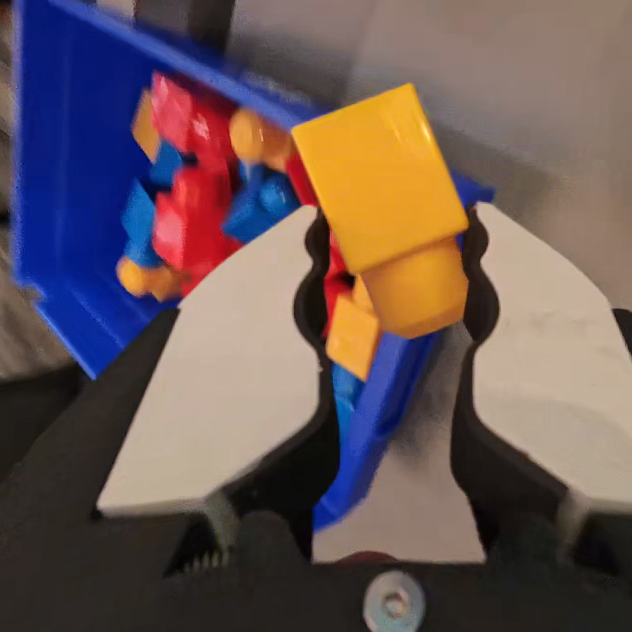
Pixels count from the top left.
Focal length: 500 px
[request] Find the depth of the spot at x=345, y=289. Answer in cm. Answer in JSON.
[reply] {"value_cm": 29.9}
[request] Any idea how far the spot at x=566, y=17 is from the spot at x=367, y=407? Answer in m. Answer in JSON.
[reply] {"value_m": 0.206}
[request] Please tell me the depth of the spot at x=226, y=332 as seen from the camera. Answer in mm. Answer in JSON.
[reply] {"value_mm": 91}
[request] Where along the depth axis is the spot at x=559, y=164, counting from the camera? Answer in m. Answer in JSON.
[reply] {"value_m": 0.210}
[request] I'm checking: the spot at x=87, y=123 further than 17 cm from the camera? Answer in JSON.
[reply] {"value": true}
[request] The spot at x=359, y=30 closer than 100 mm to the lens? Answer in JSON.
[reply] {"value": false}
